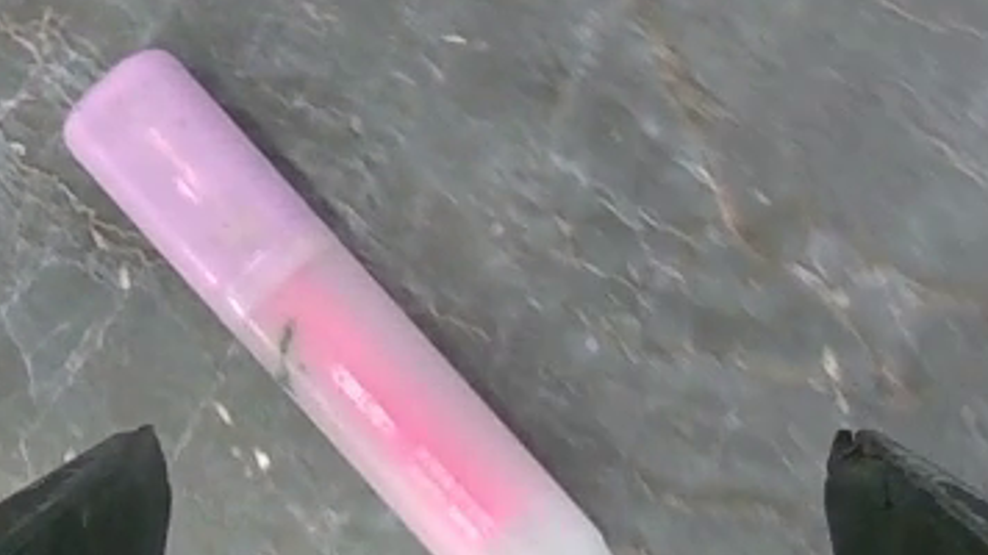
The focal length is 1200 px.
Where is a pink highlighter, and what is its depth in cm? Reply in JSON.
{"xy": [159, 148], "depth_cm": 19.5}
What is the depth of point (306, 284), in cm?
19.5
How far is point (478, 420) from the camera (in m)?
0.198
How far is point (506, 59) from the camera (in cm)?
21.0
